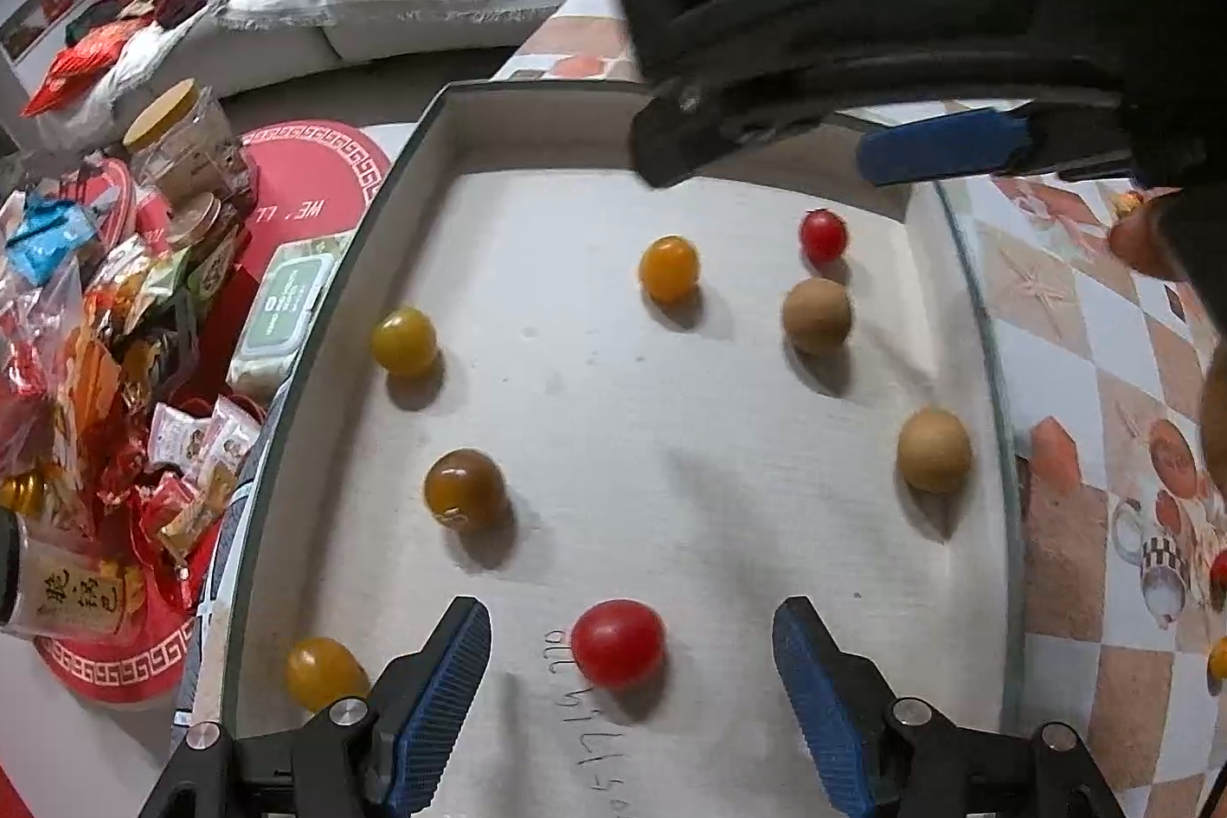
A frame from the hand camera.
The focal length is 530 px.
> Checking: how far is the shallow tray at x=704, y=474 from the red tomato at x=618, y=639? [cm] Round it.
It's about 6 centimeters.
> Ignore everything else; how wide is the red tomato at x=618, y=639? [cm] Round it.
Maybe 2 centimeters.
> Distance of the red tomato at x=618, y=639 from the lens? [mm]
The depth is 123 millimeters.
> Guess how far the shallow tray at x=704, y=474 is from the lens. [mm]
156 millimeters or so.
